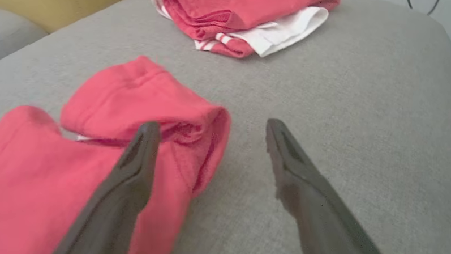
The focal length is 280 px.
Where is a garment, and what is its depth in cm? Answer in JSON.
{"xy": [244, 15], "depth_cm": 31.3}
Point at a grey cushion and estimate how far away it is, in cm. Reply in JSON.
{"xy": [360, 87], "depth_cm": 25.9}
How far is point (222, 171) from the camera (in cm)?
18.5
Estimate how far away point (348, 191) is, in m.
0.182
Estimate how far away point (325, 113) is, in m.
0.231
